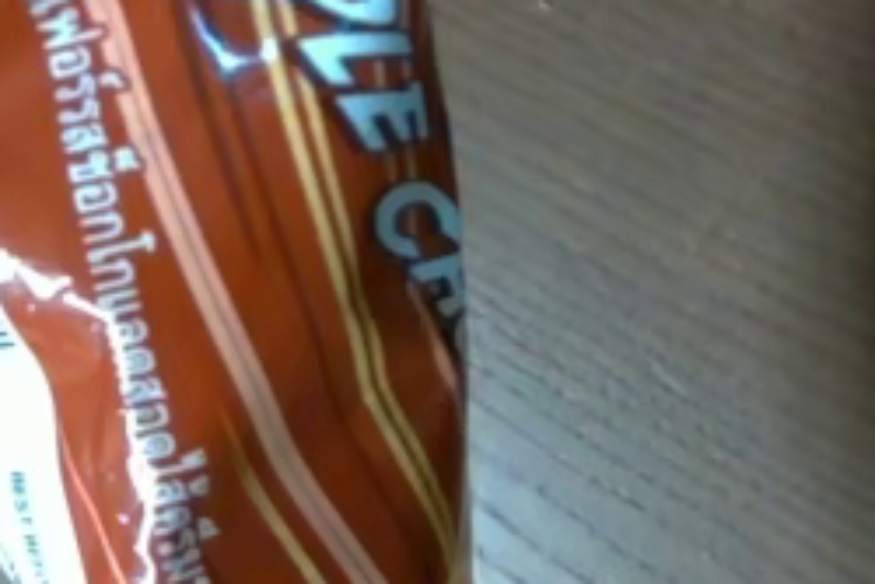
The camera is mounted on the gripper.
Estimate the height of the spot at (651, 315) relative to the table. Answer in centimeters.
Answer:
0.0 cm
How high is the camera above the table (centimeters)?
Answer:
21.2 cm
